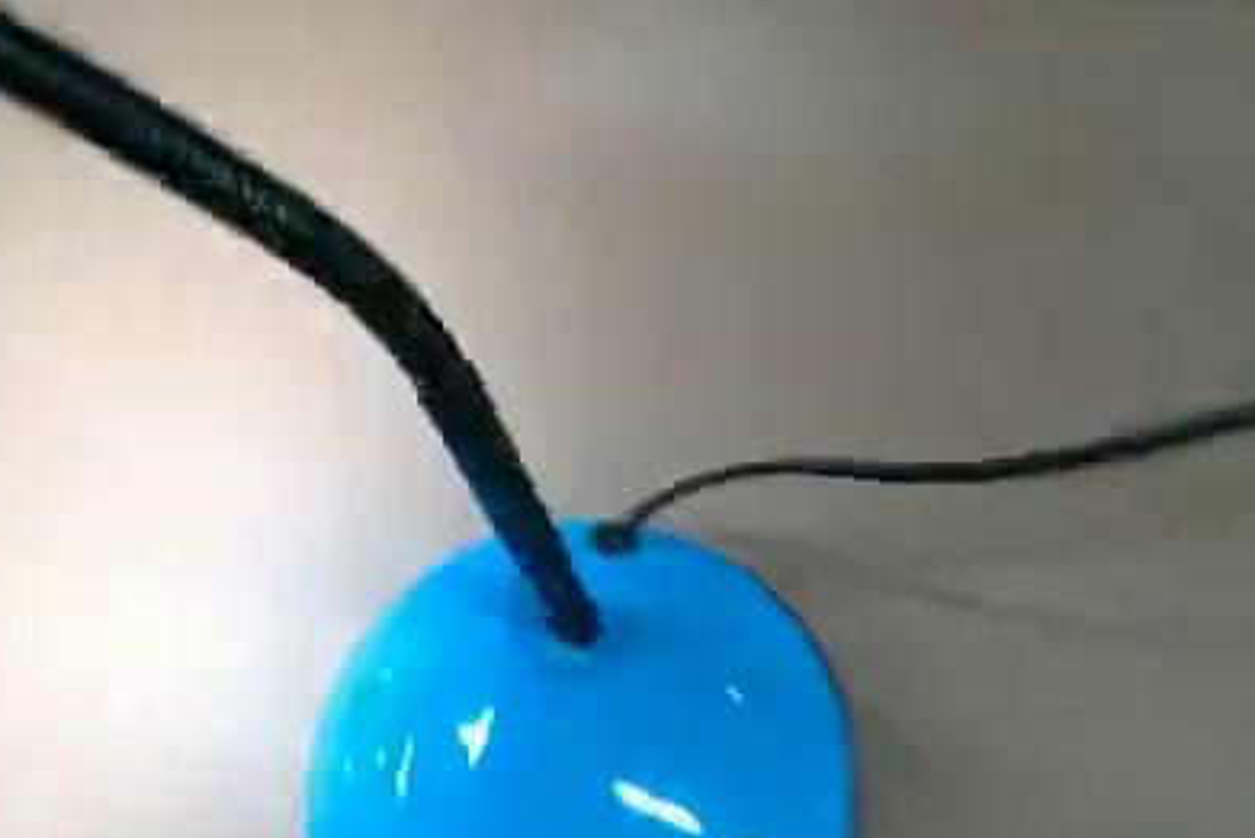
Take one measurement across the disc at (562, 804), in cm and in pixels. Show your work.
Actual size ≈ 13.5 cm
Opposite edges: (309, 804), (852, 804)
Apparent size = 852 - 309 = 543 px
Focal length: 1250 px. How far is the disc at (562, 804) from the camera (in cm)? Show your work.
Depth = focal length * actual size / apparent size = 1250 * 13.5 / 543 = 31.1 cm
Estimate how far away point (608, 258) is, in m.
0.377
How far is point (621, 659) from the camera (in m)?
0.305
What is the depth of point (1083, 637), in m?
0.291
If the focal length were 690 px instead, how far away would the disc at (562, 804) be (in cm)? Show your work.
Depth = focal length * actual size / apparent size = 690 * 13.5 / 543 = 17.2 cm
